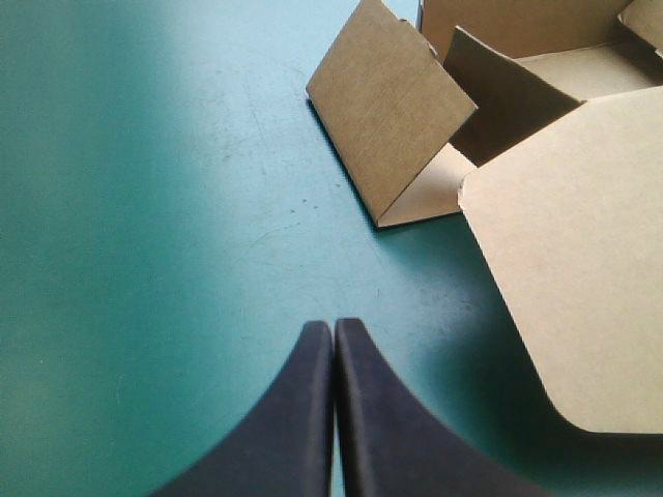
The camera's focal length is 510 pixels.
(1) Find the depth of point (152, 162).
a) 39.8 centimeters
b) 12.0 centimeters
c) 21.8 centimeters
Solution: a
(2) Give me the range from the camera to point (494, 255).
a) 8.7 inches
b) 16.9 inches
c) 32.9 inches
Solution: a
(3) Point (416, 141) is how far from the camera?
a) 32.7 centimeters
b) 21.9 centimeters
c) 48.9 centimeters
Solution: a
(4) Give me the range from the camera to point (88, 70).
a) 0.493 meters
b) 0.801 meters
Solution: a
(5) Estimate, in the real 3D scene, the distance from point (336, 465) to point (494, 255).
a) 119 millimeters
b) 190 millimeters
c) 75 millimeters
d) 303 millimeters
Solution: a
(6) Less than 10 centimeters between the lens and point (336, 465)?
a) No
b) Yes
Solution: a
